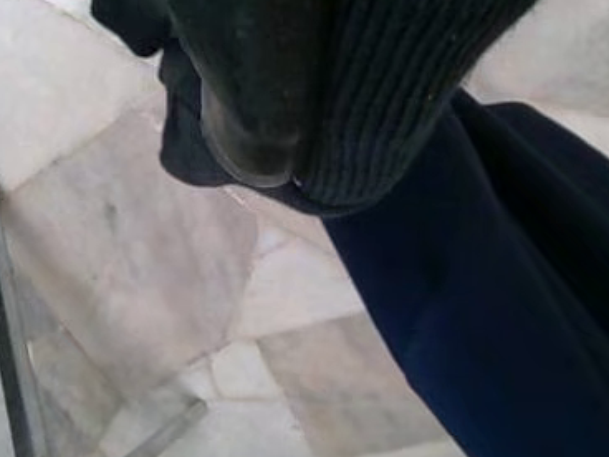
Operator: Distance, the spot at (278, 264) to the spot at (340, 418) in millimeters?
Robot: about 273 mm
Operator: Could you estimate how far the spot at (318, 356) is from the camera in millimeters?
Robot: about 893 mm
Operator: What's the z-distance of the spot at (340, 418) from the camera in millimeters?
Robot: about 948 mm
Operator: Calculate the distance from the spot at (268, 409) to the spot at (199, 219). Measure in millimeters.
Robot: about 312 mm
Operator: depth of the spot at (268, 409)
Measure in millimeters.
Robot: about 925 mm
